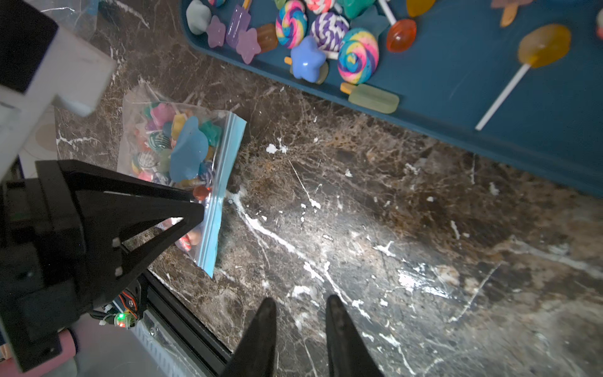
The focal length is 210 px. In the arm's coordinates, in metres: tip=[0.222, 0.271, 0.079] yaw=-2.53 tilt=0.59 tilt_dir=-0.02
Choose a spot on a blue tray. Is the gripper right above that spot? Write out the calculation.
Blue tray: pixel (449, 77)
Spot straight below the gripper: (346, 249)
Offset right in the picture: about 0.054 m
Offset up in the picture: about 0.101 m
Picture right, in the arm's axes = (cos(yaw), sin(yaw)) = (cos(-2.53), sin(-2.53)) = (-0.819, -0.574)
Picture up, in the arm's axes = (-sin(yaw), cos(yaw)) = (0.574, -0.819)
Move = offset right * picture right + offset up * picture up = 0.054 * (-0.819, -0.574) + 0.101 * (0.574, -0.819) = (0.014, -0.114) m
Target = tip + move = (0.222, 0.271) + (0.014, -0.114) = (0.236, 0.157) m
Distance to move = sqrt(0.014^2 + (-0.114)^2) = 0.115 m
Lined up (within 0.02 m)? 0.115 >= 0.02, so no
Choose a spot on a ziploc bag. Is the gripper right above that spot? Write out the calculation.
Ziploc bag: pixel (181, 140)
Spot straight below the gripper: (346, 249)
Offset right in the picture: about -0.142 m
Offset up in the picture: about 0.075 m
Picture right, in the arm's axes = (cos(yaw), sin(yaw)) = (cos(-2.53), sin(-2.53)) = (-0.819, -0.574)
Picture up, in the arm's axes = (-sin(yaw), cos(yaw)) = (0.574, -0.819)
Move = offset right * picture right + offset up * picture up = -0.142 * (-0.819, -0.574) + 0.075 * (0.574, -0.819) = (0.159, 0.020) m
Target = tip + move = (0.222, 0.271) + (0.159, 0.020) = (0.381, 0.291) m
Distance to move = sqrt(0.159^2 + 0.020^2) = 0.160 m
Lined up (within 0.02 m)? 0.160 >= 0.02, so no
